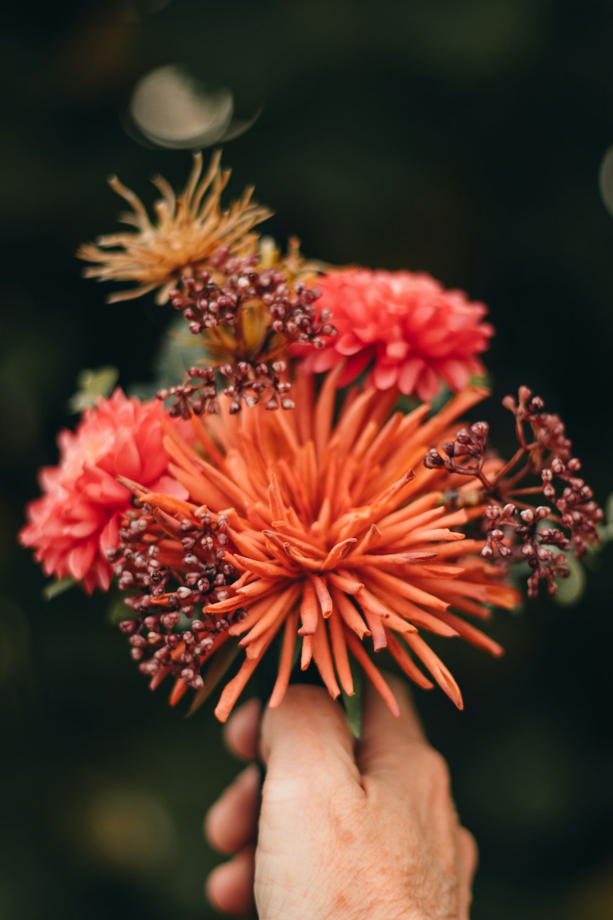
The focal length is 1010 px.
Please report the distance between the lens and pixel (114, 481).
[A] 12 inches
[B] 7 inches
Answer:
A
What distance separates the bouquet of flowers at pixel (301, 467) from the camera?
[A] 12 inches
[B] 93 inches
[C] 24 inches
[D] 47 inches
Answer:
A
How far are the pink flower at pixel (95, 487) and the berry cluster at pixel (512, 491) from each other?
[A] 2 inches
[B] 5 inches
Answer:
B
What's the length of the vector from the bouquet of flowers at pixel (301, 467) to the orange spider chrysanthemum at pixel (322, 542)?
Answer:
1 inch.
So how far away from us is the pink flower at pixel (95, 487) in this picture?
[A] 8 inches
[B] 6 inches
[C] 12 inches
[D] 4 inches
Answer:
C
